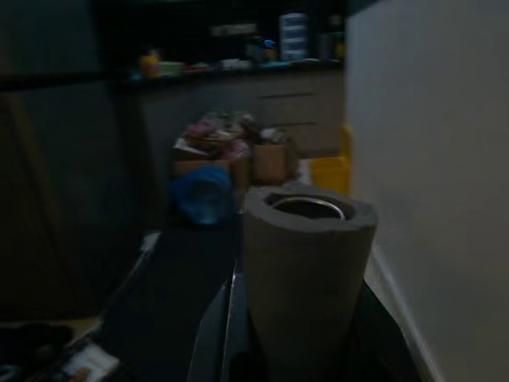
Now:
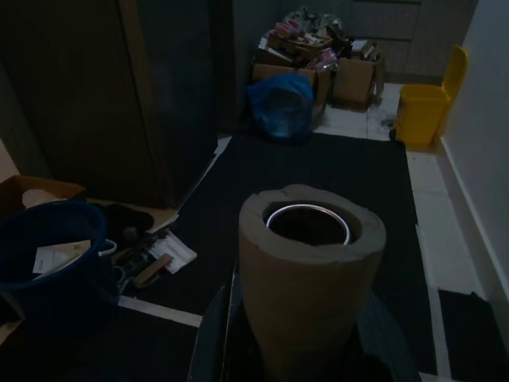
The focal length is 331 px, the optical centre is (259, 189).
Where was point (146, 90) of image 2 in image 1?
[51, 200]
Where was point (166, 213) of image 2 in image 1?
[88, 322]
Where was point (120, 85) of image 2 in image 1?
[23, 199]
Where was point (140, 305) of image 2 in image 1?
out of view
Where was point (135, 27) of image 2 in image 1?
[34, 145]
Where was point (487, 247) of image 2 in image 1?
[396, 288]
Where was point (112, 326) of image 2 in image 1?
out of view
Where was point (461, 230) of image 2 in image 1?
[378, 279]
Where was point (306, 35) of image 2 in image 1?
[218, 131]
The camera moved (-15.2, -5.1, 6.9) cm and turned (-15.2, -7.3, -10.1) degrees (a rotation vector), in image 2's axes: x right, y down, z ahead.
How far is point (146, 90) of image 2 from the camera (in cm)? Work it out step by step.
Same point in image 1: (51, 200)
Lens distortion: small
Without the rotation = (51, 200) rotated by (15.2, 7.3, 10.1) degrees = (108, 81)
Parallax in x = 108 - 146 = -38 px
Pixels from centre = 108 - 259 = -151 px
Depth = (focal length · move right - pixels from centre · move ahead) / parallax = (331 · (-15.2) - (-151) · 6.9) / (-38) = (-5031.2 - (-1041.9)) / (-38) = -3989.3 / (-38) = 105.0 cm
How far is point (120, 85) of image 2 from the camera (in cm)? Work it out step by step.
Same point in image 1: (23, 199)
Lens distortion: small
Without the rotation = (23, 199) rotated by (15.2, 7.3, 10.1) degrees = (83, 76)
Parallax in x = 83 - 120 = -37 px
Pixels from centre = 83 - 259 = -176 px
Depth = (focal length · move right - pixels from centre · move ahead) / parallax = (331 · (-15.2) - (-176) · 6.9) / (-37) = (-5031.2 - (-1214.4)) / (-37) = -3816.8 / (-37) = 103.2 cm
